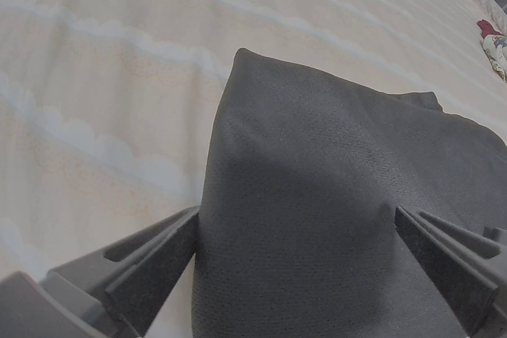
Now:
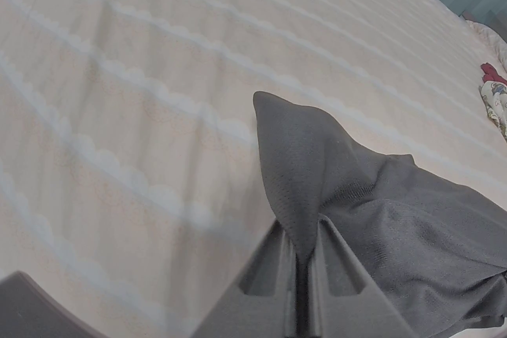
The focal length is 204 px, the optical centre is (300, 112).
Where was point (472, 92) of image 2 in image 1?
[475, 45]
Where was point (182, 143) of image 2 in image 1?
[175, 97]
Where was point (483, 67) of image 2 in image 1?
[479, 24]
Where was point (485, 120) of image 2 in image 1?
[491, 72]
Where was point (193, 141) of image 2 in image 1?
[190, 93]
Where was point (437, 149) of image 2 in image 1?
[458, 97]
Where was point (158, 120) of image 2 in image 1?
[141, 73]
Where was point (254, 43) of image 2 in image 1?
out of view
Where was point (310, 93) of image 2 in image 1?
[324, 35]
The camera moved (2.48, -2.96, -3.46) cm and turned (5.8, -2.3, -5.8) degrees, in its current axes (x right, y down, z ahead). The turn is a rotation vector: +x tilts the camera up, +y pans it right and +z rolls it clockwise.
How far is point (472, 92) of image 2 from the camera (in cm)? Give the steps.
Same point in image 1: (475, 45)
Lens distortion: too large to triangulate
Depth ~ 43.1 cm
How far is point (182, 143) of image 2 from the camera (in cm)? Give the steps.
Same point in image 1: (175, 97)
Lens distortion: too large to triangulate
Depth ~ 14.8 cm
